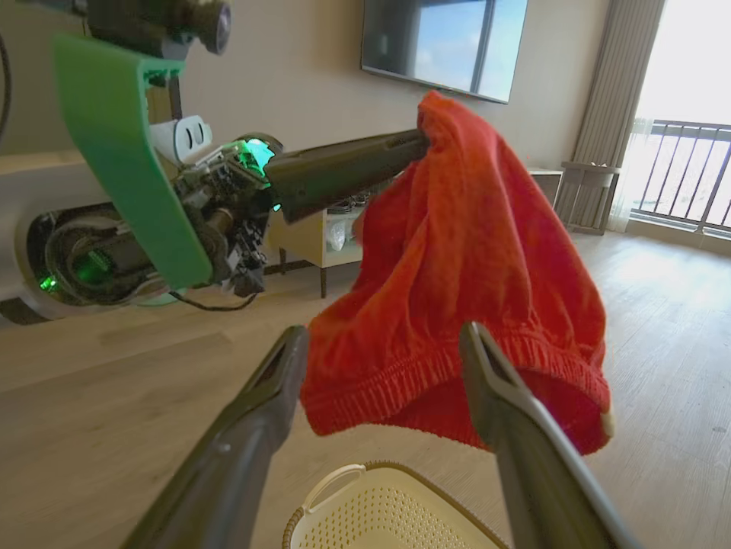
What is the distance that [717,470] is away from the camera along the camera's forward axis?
792 mm

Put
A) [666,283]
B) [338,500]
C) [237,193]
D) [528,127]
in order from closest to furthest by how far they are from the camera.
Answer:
[237,193] → [338,500] → [666,283] → [528,127]

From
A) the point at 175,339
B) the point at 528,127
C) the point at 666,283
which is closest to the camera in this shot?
the point at 175,339

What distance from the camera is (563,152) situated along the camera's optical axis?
10.228ft

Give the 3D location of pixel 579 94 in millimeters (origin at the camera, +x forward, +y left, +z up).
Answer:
(2985, -1748, 1467)

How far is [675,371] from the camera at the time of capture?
1157 millimetres

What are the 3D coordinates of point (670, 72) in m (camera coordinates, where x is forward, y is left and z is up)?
(2.834, -2.420, 1.607)

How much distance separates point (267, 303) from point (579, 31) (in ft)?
9.909

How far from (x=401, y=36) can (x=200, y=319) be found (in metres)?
1.464

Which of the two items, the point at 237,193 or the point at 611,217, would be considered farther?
the point at 611,217

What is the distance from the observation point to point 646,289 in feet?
6.037

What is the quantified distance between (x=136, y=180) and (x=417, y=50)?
1.944m

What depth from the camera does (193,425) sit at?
2.753ft

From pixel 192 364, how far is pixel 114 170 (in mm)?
1024

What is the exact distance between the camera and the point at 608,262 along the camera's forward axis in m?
2.228

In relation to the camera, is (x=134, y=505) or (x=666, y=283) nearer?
(x=134, y=505)

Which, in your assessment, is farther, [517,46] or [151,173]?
[517,46]

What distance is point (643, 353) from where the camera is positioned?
1252mm

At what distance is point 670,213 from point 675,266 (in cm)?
108.2

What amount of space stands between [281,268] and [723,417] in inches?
63.24

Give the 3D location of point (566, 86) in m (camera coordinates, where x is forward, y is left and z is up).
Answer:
(2.820, -1.543, 1.441)

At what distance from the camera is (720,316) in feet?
5.221

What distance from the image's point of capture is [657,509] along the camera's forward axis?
0.697 meters
